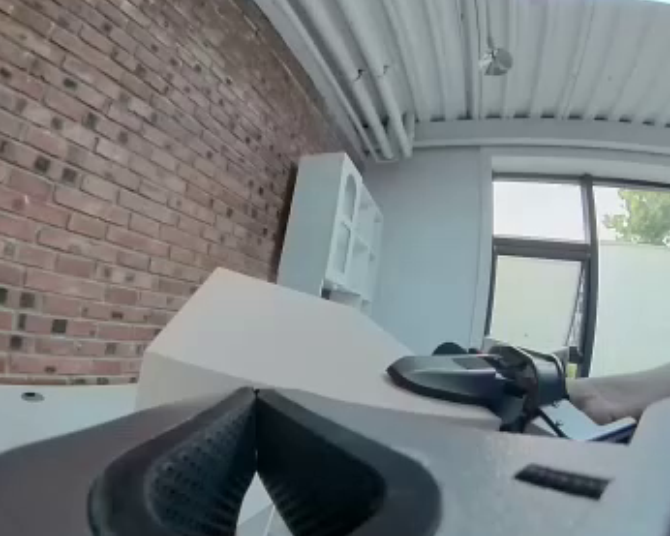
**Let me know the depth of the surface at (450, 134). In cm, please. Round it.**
251 centimetres

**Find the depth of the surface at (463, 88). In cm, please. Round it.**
214 centimetres

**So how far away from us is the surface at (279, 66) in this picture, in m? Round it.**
1.38 metres

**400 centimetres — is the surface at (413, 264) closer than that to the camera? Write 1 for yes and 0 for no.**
1

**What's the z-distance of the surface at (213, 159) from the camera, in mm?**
1031 millimetres

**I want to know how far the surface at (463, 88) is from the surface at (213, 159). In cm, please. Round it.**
214 centimetres

